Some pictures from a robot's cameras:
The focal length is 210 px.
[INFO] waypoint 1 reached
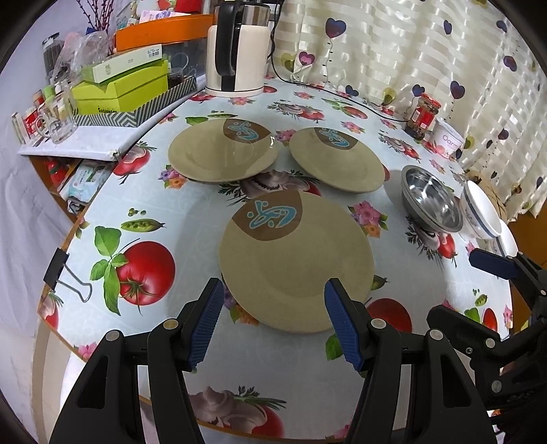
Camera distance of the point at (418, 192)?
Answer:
The camera is 27.9 centimeters from the point at (418, 192).
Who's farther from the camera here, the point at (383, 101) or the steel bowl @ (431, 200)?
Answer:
It's the point at (383, 101).
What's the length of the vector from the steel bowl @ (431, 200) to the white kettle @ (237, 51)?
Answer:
Just about 45.5 centimeters.
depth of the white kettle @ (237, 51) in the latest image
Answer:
Around 30.5 centimeters.
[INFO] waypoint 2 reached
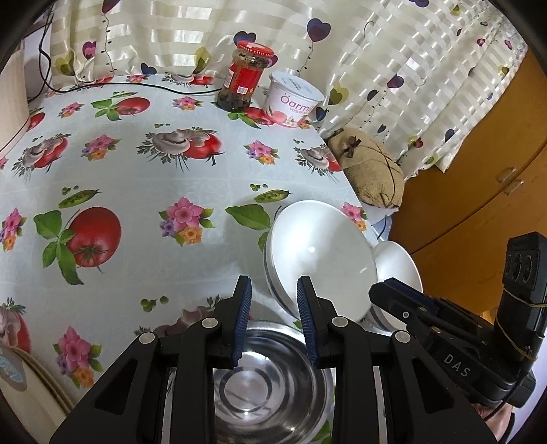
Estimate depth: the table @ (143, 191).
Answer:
I'd say 19.8 centimeters.
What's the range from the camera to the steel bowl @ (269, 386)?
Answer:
The steel bowl @ (269, 386) sits about 15.4 centimeters away.
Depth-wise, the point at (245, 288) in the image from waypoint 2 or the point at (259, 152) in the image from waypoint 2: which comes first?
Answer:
That would be the point at (245, 288) in the image from waypoint 2.
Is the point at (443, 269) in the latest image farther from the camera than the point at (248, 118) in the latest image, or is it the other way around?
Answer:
The point at (443, 269) in the latest image, I'd say.
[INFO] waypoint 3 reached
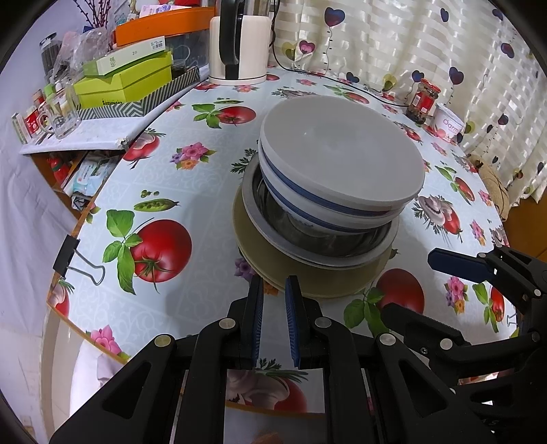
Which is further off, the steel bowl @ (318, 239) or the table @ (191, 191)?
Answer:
The table lies farther out.
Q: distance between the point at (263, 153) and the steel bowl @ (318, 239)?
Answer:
Straight line: 7.0 centimeters.
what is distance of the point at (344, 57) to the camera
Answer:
The point at (344, 57) sits about 43.4 centimeters away.
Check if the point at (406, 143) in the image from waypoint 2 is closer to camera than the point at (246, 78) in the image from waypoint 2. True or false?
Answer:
false
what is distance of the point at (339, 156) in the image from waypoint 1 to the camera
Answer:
The camera is 29.7 centimeters from the point at (339, 156) in the image from waypoint 1.
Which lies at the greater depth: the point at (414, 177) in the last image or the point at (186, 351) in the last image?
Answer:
I'd go with the point at (414, 177) in the last image.
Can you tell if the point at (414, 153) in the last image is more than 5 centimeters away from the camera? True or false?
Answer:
true
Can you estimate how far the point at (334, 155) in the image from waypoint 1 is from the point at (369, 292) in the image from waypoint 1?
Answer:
Just about 21.1 centimeters.
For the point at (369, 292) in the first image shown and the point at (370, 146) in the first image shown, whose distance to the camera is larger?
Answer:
The point at (370, 146) in the first image shown, by depth.
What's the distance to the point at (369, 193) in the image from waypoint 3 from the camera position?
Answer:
Maybe 9.1 centimeters.
